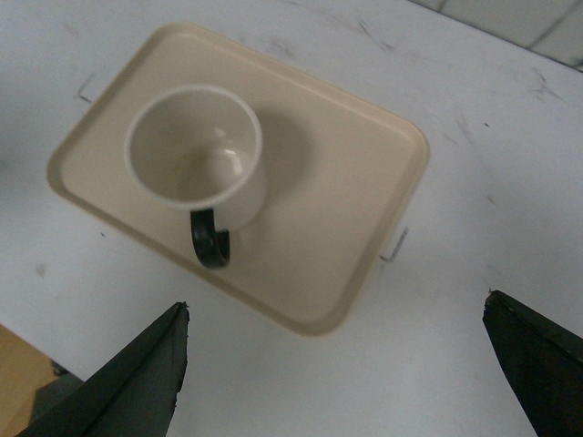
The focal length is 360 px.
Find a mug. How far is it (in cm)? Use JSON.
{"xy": [193, 146], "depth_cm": 32.8}
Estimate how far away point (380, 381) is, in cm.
28.9
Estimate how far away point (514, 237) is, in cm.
32.4
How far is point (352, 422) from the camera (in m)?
0.281
